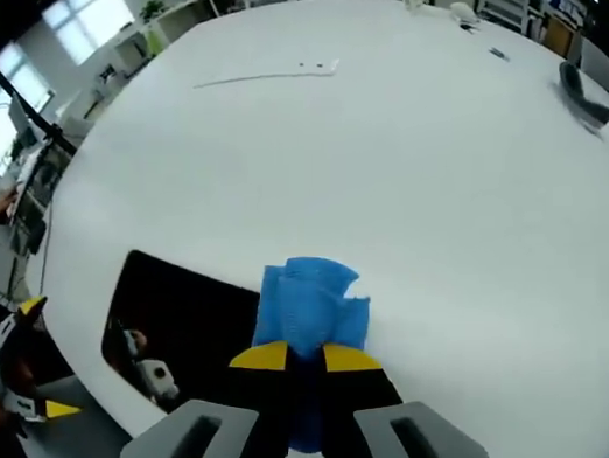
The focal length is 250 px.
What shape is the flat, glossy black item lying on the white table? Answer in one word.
Rectangular
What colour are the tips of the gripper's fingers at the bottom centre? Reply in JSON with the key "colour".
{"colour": "yellow"}
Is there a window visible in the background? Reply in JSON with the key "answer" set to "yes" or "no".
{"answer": "yes"}
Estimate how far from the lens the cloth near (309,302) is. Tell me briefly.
That's 9.9 cm.
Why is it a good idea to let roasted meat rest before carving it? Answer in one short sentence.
Resting helps the meat keep its juices when it is cut.
